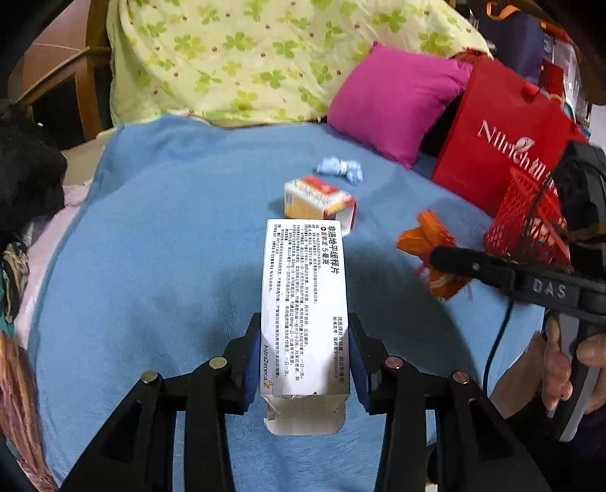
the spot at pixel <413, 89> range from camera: 38.6 cm
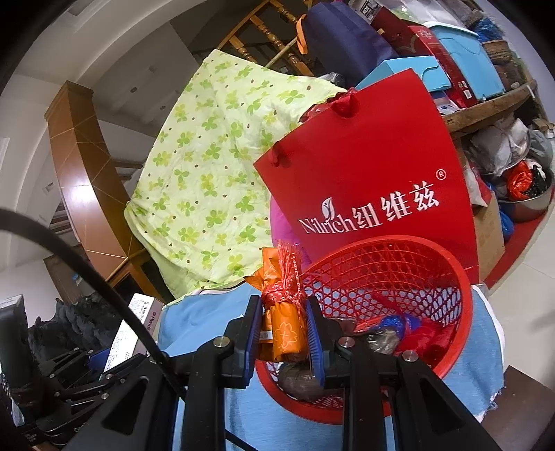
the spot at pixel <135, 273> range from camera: 109.7 cm
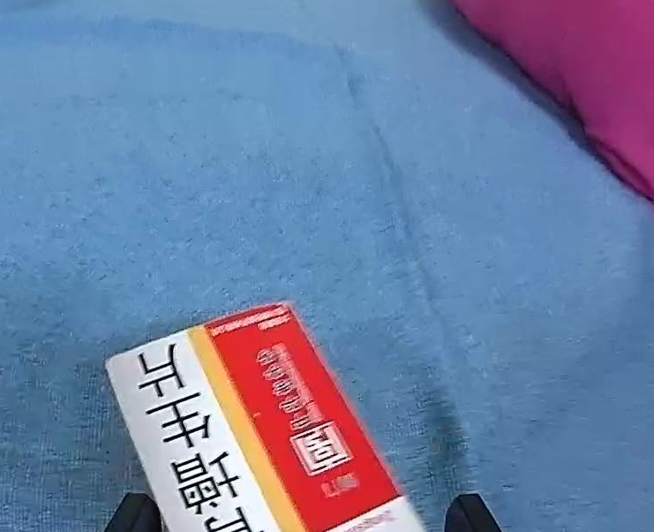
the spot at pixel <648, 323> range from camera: 23.8 cm
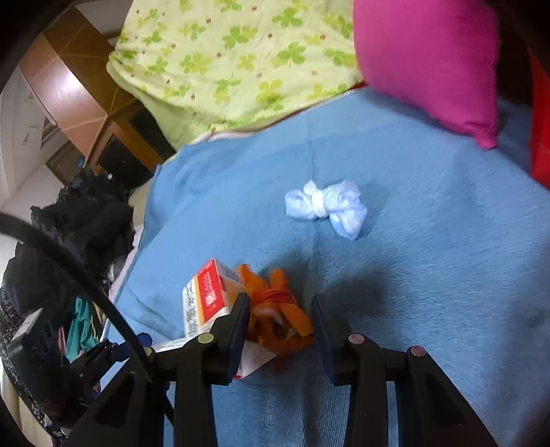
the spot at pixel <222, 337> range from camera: 8.0 cm
